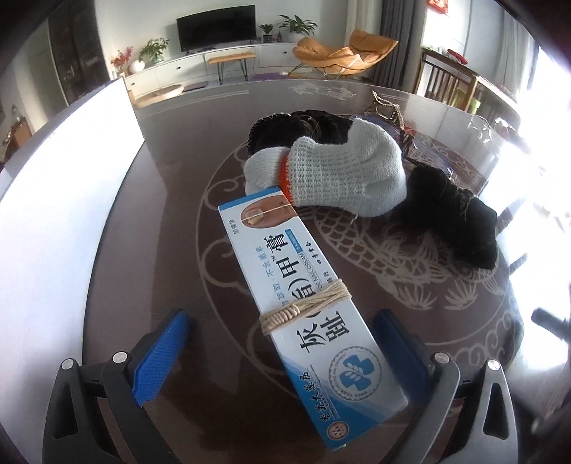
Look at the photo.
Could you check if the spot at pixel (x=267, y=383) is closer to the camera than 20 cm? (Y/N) Y
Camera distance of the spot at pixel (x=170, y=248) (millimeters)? About 137 mm.
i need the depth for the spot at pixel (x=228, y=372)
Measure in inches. It's about 3.8 in away.
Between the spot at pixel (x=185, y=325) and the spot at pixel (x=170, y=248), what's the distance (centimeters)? It comes to 5.8 cm.
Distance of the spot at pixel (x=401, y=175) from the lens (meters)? That's 0.117 m.
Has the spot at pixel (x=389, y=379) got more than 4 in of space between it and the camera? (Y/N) N
